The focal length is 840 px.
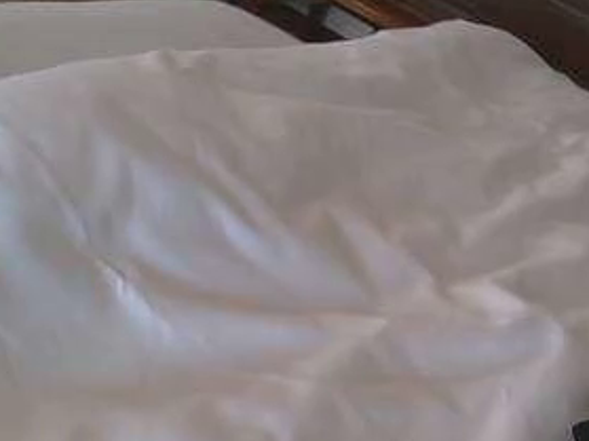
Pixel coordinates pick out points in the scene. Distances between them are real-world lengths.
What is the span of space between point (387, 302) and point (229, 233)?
10.1cm

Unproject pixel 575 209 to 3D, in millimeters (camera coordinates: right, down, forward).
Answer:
(266, -10, 787)

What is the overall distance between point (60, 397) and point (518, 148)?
68.8 cm

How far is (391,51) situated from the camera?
948 mm

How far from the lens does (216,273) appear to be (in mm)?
419

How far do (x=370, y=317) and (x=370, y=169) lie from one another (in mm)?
219

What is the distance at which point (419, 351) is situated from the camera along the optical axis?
0.418m

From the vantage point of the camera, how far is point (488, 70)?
1281mm

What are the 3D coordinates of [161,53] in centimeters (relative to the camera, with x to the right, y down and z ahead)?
(-8.8, -11.0, 57.9)

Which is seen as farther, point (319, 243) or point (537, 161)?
point (537, 161)

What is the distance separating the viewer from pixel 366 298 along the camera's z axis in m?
0.470

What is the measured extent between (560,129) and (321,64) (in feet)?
1.611

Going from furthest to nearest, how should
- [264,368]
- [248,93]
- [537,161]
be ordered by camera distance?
[537,161] > [248,93] > [264,368]

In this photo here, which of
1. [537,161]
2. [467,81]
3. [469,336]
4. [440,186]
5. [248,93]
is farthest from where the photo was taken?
[467,81]

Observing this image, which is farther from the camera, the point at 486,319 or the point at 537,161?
the point at 537,161

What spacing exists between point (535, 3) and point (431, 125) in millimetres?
2350

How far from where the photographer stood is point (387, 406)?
370 millimetres

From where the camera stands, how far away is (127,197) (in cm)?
40.5

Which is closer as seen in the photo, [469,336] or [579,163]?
[469,336]

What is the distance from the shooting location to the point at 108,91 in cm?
46.0

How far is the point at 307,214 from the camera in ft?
1.665

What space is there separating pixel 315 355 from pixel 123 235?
0.105 metres

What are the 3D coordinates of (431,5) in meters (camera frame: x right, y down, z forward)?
(0.496, -0.765, 3.094)
